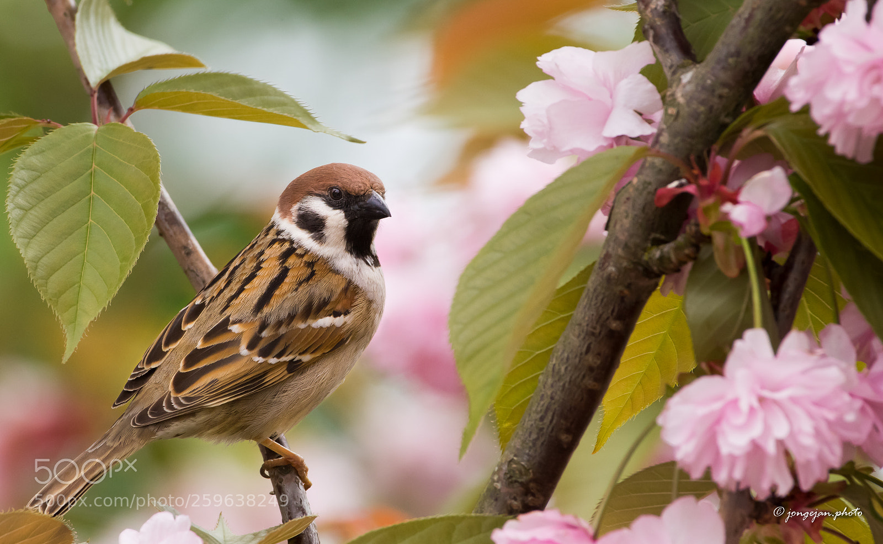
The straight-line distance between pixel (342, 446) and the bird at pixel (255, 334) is 7 centimeters.
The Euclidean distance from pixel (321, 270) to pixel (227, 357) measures 4 centimeters.
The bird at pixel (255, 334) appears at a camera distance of 33 centimeters.
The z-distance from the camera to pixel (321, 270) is 34 centimeters.
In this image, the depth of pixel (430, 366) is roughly 31 centimeters.
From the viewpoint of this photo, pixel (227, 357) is 32 centimeters away.
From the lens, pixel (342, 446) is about 38 centimeters away.
